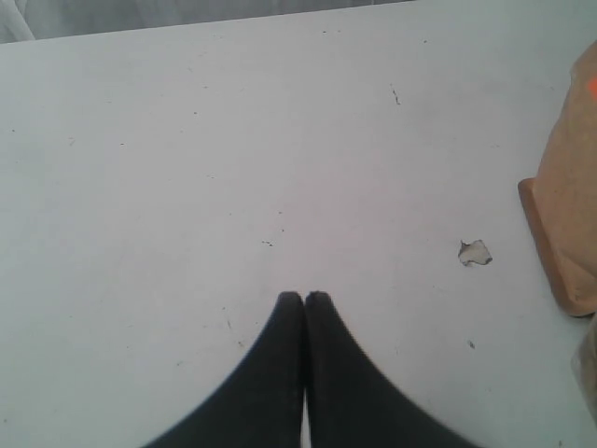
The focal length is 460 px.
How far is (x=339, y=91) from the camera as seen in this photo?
1.544 ft

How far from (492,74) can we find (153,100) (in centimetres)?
35.1

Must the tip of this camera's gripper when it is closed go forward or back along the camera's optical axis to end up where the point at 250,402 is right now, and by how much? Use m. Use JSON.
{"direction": "back", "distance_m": 0.049}

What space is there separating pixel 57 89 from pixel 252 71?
0.223 m

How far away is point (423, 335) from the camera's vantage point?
0.259 m

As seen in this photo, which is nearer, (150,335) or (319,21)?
(150,335)

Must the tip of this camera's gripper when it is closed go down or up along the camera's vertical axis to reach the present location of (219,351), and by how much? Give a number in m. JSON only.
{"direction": "down", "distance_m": 0.052}

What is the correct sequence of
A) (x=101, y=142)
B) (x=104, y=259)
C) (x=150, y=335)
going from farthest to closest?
(x=101, y=142) → (x=104, y=259) → (x=150, y=335)

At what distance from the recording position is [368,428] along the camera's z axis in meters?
0.063

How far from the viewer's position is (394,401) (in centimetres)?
7.0

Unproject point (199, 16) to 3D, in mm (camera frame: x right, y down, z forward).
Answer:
(-144, -276, 682)

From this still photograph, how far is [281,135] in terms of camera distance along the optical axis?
0.422 m

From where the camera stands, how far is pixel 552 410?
22.3 cm

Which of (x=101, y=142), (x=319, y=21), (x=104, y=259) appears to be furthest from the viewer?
(x=319, y=21)

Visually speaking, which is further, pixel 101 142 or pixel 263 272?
pixel 101 142

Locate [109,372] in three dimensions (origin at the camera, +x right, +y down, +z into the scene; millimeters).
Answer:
(-103, 94, 256)

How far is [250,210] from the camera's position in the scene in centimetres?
35.1

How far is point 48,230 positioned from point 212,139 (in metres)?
0.156

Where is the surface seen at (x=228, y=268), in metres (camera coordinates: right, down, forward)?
(-0.046, 0.044, 0.308)

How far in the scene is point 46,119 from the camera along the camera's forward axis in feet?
1.570

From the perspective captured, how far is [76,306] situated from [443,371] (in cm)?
22.3

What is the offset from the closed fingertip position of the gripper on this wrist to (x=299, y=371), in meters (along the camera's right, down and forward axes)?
(-0.001, -0.002, -0.037)

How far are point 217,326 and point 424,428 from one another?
0.225m

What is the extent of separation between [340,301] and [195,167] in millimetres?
187

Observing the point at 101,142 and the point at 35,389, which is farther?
the point at 101,142

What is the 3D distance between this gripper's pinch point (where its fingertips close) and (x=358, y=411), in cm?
5.3

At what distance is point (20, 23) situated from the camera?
27.11 inches
